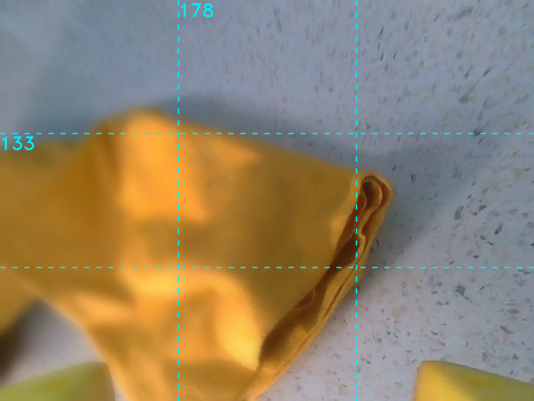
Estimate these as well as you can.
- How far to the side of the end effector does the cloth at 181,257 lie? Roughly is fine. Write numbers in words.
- Left by thirty-nine millimetres.
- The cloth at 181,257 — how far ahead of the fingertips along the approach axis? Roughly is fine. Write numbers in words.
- One hundred eight millimetres.
